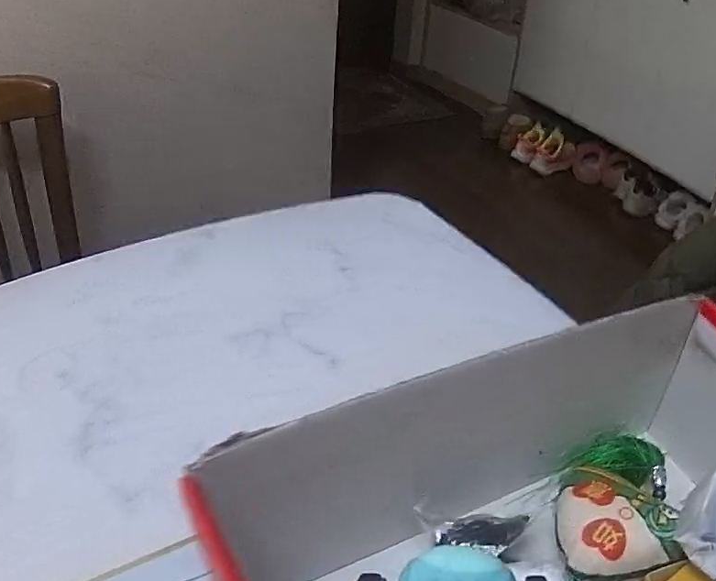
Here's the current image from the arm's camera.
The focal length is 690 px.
Estimate the camera's range to the spot at (x=35, y=22).
Measured from the camera, the spot at (x=35, y=22) is 98.3 cm away.
Depth estimate for the spot at (x=666, y=172), please.
The z-distance from the camera to the spot at (x=666, y=172) is 209.4 cm.
Tell me how far into the scene the spot at (x=37, y=351) sits, measured from the camera.
The distance between the lens and the spot at (x=37, y=351) is 44.9 cm.
What's the camera depth reading for the spot at (x=94, y=461)?
The z-distance from the camera to the spot at (x=94, y=461) is 37.3 cm.
Which is more close to camera, the spot at (x=133, y=353) or the spot at (x=340, y=36)?
Depth-wise, of the spot at (x=133, y=353) and the spot at (x=340, y=36), the nearer is the spot at (x=133, y=353).
Give me the range from the camera to the spot at (x=258, y=387).
The spot at (x=258, y=387) appears at a camera distance of 42.4 cm.
